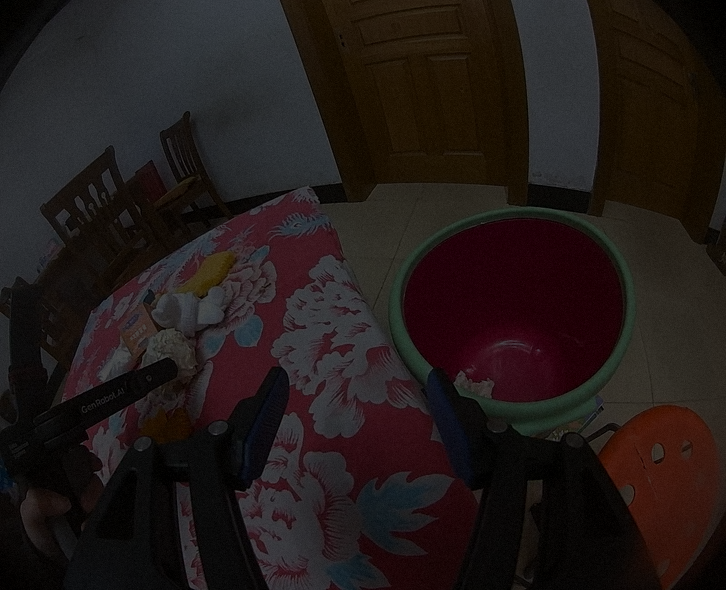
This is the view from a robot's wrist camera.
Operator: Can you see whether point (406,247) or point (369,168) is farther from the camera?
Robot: point (369,168)
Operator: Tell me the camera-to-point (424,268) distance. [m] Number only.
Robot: 0.308
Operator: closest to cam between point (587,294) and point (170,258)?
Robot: point (587,294)
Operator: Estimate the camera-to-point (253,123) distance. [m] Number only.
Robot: 1.306
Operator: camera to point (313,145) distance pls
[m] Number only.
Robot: 1.342
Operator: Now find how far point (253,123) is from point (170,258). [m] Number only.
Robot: 1.322
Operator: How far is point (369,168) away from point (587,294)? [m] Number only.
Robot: 1.501
